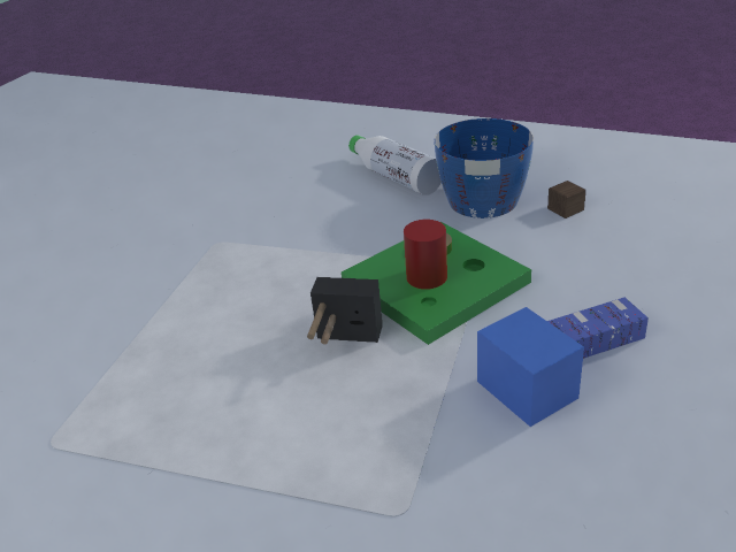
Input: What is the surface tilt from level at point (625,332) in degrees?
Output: 90°.
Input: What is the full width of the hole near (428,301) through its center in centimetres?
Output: 1.9 cm.
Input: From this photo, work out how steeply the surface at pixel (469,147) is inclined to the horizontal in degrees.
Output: 81°.
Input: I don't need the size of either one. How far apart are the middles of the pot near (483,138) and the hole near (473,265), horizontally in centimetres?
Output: 20.3 cm.
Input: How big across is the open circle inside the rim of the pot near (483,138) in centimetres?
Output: 13.8 cm.
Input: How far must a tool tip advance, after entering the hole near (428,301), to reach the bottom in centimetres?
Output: 0.5 cm.
